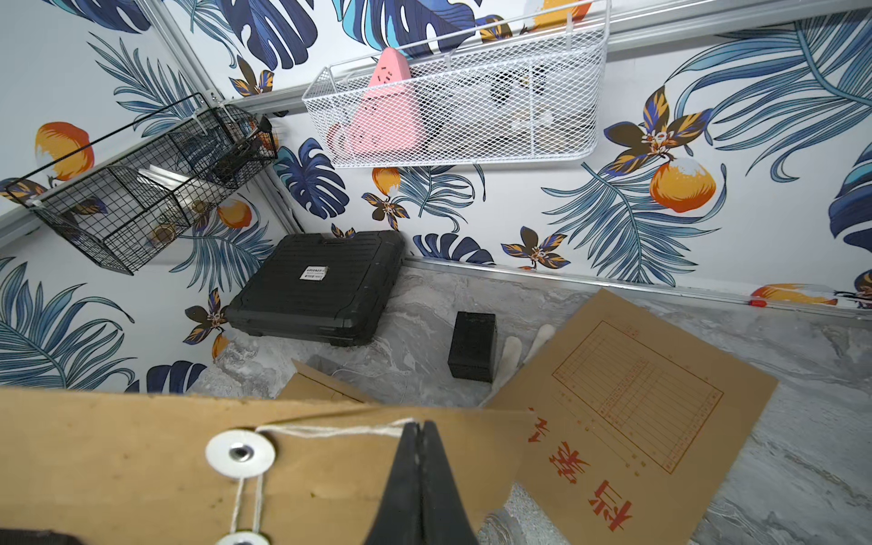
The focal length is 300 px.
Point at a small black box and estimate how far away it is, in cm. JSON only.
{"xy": [473, 341], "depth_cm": 52.4}
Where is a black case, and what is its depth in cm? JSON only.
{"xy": [331, 309], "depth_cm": 61.8}
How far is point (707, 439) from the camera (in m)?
0.389
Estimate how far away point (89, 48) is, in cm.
52.5
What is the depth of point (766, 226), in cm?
44.0
